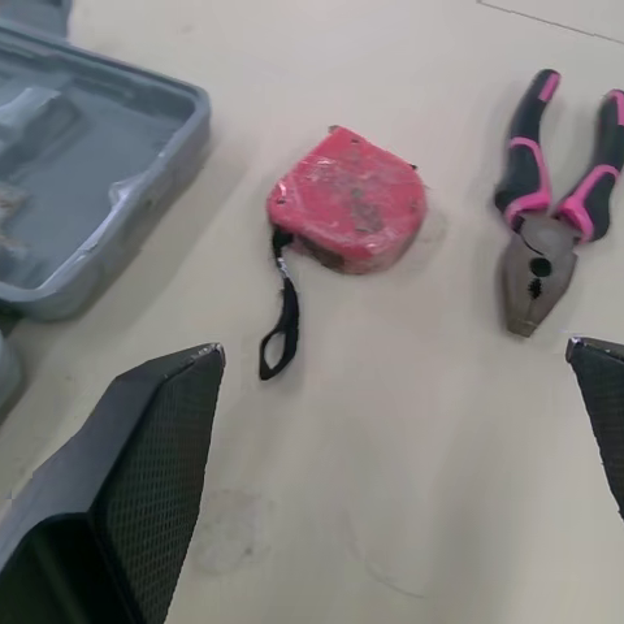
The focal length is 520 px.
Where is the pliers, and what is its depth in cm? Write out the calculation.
Position in the image: (540, 256)
Endpoints: (496, 192), (608, 221)
Size in the image = √((608 − 496)² + (221 − 192)²) = 116 px
Actual size ≈ 4.7 cm
Distance from the camera = focal length × actual size / size in the image = 520 × 4.7 / 116 = 21.1 cm
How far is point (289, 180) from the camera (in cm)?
20.8
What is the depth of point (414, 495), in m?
0.166
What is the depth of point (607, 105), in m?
0.246
